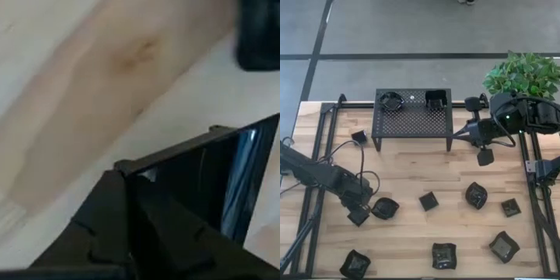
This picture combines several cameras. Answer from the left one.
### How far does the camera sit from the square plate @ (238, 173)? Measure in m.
0.132 m

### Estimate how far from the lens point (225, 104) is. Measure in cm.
15.3 cm

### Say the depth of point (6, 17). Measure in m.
0.112 m

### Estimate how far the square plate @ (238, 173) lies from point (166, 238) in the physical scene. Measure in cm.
6.6 cm

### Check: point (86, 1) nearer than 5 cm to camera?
No

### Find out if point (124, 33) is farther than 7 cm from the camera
Yes

